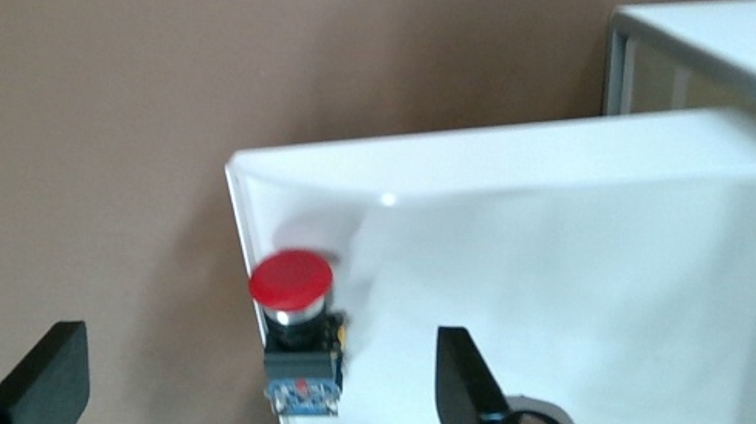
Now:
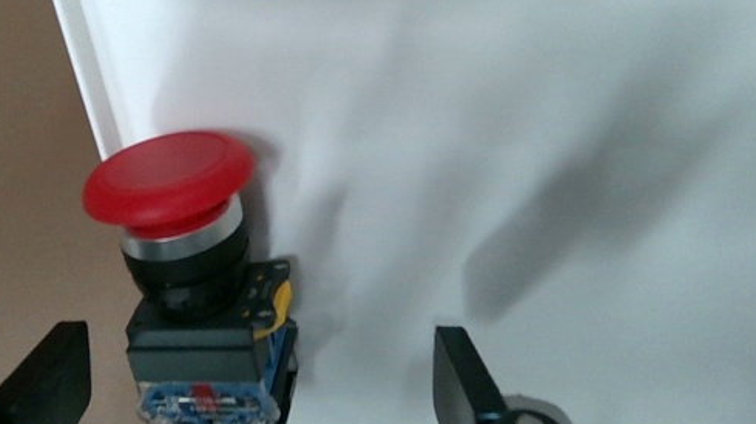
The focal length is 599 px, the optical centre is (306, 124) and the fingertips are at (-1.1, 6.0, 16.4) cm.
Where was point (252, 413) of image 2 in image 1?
[325, 394]
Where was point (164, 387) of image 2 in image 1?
[280, 381]
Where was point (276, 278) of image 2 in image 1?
[337, 324]
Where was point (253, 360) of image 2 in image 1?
[329, 368]
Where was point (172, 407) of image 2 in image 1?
[283, 391]
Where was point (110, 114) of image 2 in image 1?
[250, 240]
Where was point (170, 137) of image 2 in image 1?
[286, 256]
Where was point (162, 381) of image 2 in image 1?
[280, 378]
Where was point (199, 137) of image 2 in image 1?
[301, 257]
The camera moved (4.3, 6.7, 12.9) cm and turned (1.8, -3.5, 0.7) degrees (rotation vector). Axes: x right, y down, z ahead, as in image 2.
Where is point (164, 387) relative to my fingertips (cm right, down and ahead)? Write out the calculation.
In image 1: (280, 381)
Lens distortion: small
With the camera's turn undone = (280, 381) rotated by (-1.8, 3.5, -0.7) degrees = (320, 404)
Disparity in x = 320 - 164 = 156 px
Pixels from centre = 320 - 306 = 14 px
Depth = (focal length * move right - pixels from centre * move ahead) / disparity = (599 * 4.3 - 14 * 12.9) / 156 = (2575.7 - 180.6) / 156 = 2395.1 / 156 = 15.4 cm
Right of the camera = (x - centre x) * depth / focal length = (164 - 306) * 15.4 / 599 = -3.7 cm
Down from the camera = (y - centre y) * depth / focal length = (387 - 124) * 15.4 / 599 = 6.8 cm
Offset = (right, down, depth) - fingertips = (-3.7, 6.8, 15.4) - (-1.1, 6.0, 16.4) = (-2.6, 0.8, -1.0) cm
Between the fingers? maybe
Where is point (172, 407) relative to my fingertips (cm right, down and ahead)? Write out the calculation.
In image 1: (283, 391)
Lens distortion: small
With the camera's turn undone = (283, 391) rotated by (-1.8, 3.5, -0.7) degrees = (323, 414)
Disparity in x = 323 - 172 = 151 px
Pixels from centre = 323 - 306 = 17 px
Depth = (focal length * move right - pixels from centre * move ahead) / disparity = (599 * 4.3 - 17 * 12.9) / 151 = (2575.7 - 219.3) / 151 = 2356.4 / 151 = 15.6 cm
Right of the camera = (x - centre x) * depth / focal length = (172 - 306) * 15.6 / 599 = -3.5 cm
Down from the camera = (y - centre y) * depth / focal length = (407 - 124) * 15.6 / 599 = 7.4 cm
Offset = (right, down, depth) - fingertips = (-3.5, 7.4, 15.6) - (-1.1, 6.0, 16.4) = (-2.4, 1.4, -0.8) cm
Between the fingers? maybe
